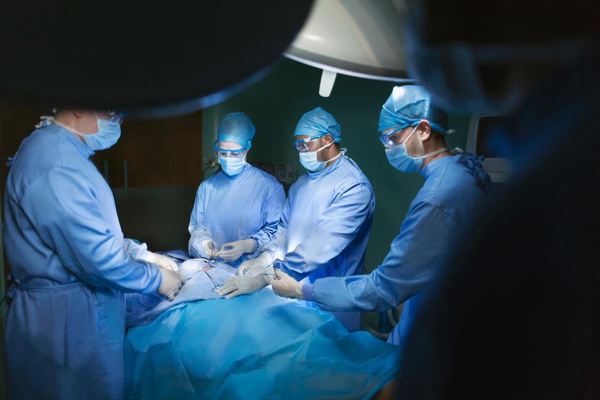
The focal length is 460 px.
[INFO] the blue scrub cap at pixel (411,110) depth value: 5.3 feet
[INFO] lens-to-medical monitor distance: 6.2 feet
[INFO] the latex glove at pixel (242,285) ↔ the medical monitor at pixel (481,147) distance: 3.7 feet
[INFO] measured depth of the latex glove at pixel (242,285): 6.2 feet
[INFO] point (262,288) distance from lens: 6.4 feet
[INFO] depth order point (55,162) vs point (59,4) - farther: point (55,162)
